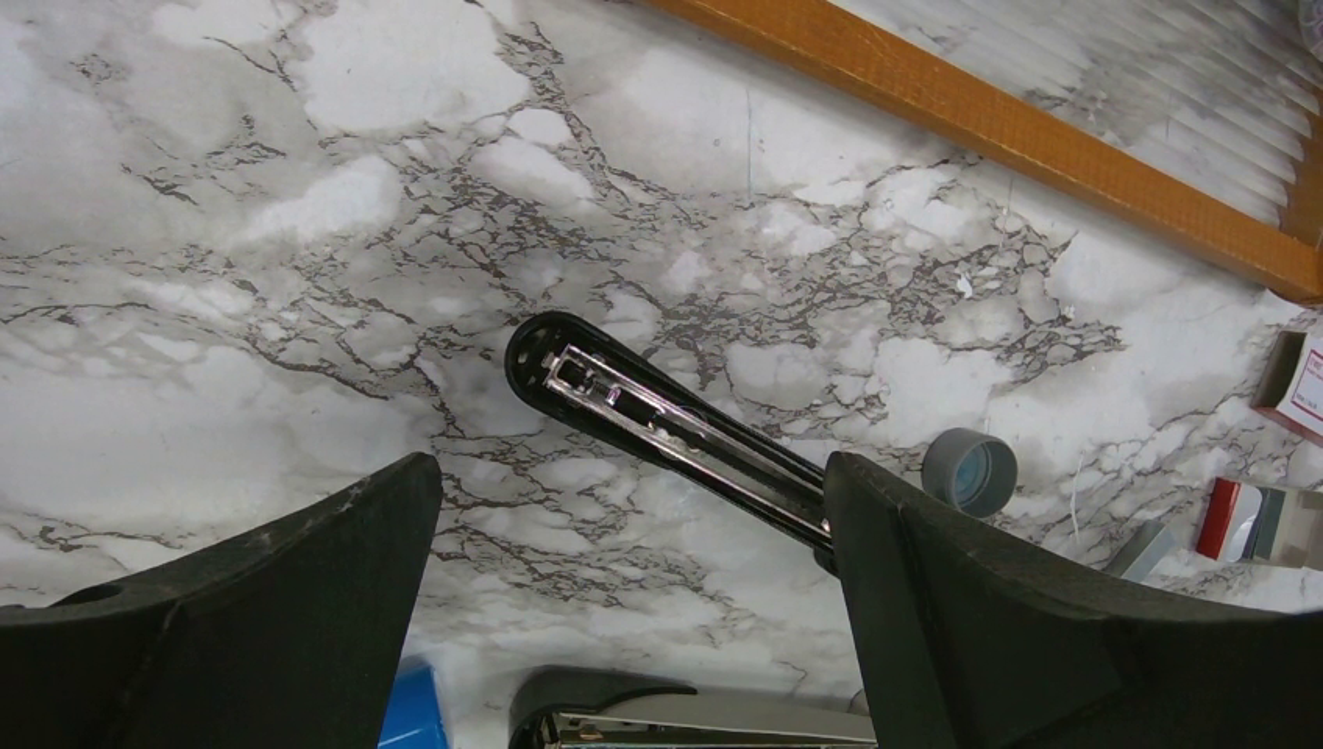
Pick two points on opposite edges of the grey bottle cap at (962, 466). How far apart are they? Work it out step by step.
True span: about 3.7 cm
Edges: (928, 449), (1013, 491)
Span in the image = sqrt((1013 - 928)^2 + (491 - 449)^2) = 95 px
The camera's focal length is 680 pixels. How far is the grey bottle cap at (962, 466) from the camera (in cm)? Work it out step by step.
Distance from the camera = focal length * true span / span in the image = 680 * 3.7 / 95 = 26.5 cm
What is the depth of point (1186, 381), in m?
0.30
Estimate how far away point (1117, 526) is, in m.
0.30
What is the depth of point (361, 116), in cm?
18.1
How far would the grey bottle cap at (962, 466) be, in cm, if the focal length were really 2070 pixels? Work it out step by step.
Distance from the camera = focal length * true span / span in the image = 2070 * 3.7 / 95 = 80.6 cm
